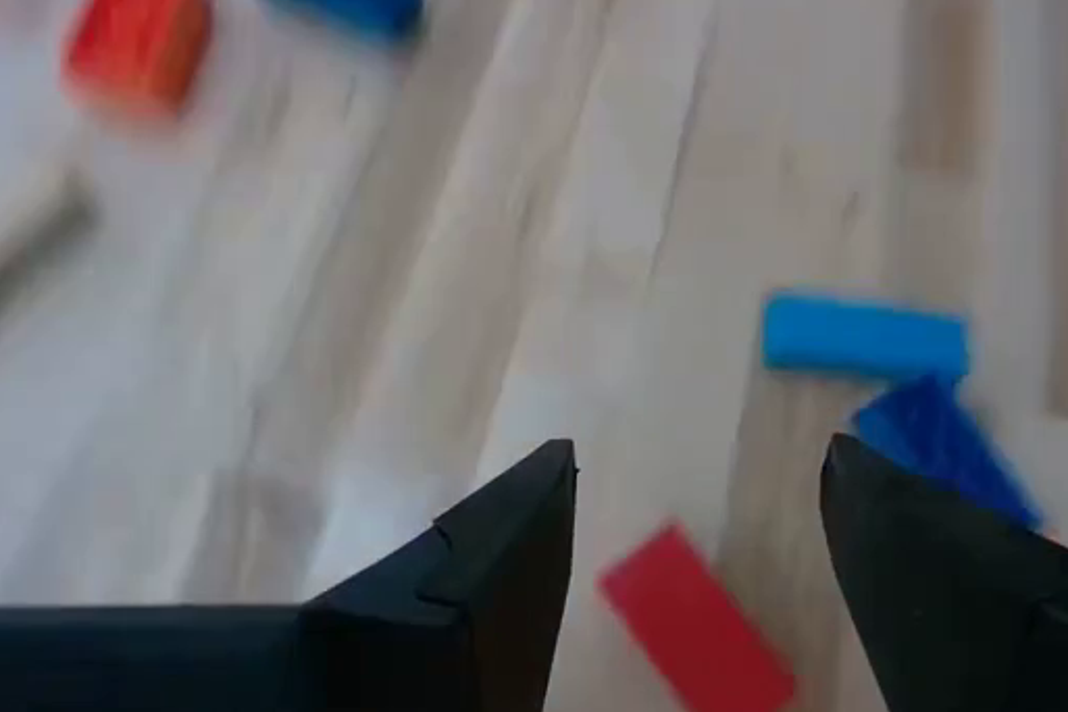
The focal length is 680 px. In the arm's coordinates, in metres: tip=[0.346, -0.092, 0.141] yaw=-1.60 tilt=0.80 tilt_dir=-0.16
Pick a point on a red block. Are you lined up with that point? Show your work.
Red block: pixel (698, 631)
Going straight down, the gripper lands at: (623, 565)
Error right in the image ≈ 0.023 m
Error up in the image ≈ -0.018 m
Image right, in the arm's axes = (cos(yaw), sin(yaw)) = (cos(-1.60), sin(-1.60)) = (-0.029, -1.000)
Image up, in the arm's axes = (-sin(yaw), cos(yaw)) = (1.000, -0.029)
Move = error right · image right + error up · image up = 0.023 · (-0.029, -1.000) + (-0.018) · (1.000, -0.029) = (-0.019, -0.022) m
New position = tip + move = (0.346, -0.092) + (-0.019, -0.022) = (0.327, -0.114) m
Length of the move = √((-0.019)² + (-0.022)²) = 0.029 m
Lined up (within 0.02 m)? 0.029 ≥ 0.02, so no
